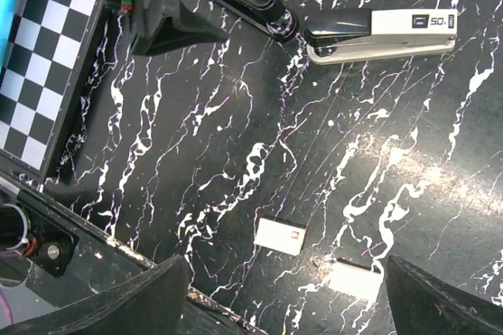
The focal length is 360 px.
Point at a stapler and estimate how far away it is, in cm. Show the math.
Position in the image: (339, 35)
Endpoints: (305, 39), (456, 26)
Apparent size = √((456 − 305)² + (39 − 26)²) = 152 px
True size ≈ 14.3 cm
Depth = focal length × true size / apparent size = 360 × 14.3 / 152 = 33.9 cm
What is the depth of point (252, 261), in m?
0.430
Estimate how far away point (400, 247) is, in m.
0.385
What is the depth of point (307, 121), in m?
0.405
